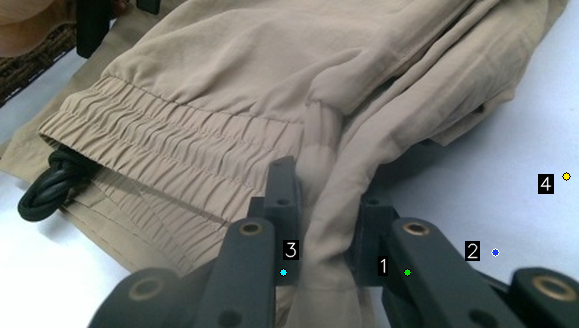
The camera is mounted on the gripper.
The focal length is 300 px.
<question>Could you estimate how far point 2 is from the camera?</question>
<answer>10.7 centimetres</answer>
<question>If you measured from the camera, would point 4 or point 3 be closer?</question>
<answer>point 3</answer>
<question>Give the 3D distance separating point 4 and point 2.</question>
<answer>4.2 centimetres</answer>
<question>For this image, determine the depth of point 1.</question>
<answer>6.0 centimetres</answer>
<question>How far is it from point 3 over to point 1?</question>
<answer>3.2 centimetres</answer>
